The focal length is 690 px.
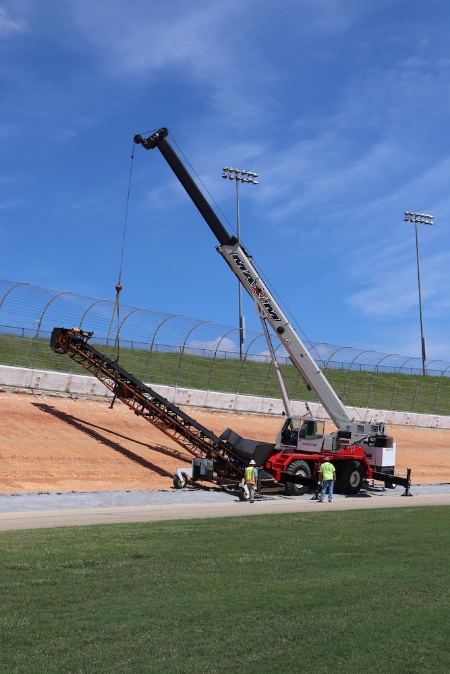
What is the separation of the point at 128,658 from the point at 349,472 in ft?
65.2

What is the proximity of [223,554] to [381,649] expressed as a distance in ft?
15.2

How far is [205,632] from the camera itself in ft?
21.3

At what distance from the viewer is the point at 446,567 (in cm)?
950

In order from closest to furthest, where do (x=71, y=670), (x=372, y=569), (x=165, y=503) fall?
(x=71, y=670)
(x=372, y=569)
(x=165, y=503)

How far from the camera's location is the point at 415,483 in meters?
30.7

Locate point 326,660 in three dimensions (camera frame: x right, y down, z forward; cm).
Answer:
(87, 276, 588)

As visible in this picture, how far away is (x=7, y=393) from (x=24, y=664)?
23896 mm

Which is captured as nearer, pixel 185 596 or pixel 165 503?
pixel 185 596

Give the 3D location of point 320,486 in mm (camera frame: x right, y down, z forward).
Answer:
(3377, 5268, 24328)

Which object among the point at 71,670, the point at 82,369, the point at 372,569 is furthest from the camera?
the point at 82,369

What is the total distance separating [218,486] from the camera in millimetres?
24469

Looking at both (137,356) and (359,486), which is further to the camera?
(137,356)

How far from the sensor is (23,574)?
8.77 meters

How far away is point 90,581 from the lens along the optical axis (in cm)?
848

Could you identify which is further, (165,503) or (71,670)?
(165,503)

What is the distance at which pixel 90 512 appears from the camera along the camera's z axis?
1727 centimetres

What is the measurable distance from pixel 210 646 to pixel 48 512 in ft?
37.9

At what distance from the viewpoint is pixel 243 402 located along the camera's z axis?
38.8 m

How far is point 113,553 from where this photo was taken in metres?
10.4

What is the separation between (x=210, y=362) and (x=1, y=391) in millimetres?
12533

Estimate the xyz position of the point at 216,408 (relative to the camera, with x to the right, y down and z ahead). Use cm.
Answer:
(-47, 387, 3719)

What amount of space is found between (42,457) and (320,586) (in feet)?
54.1
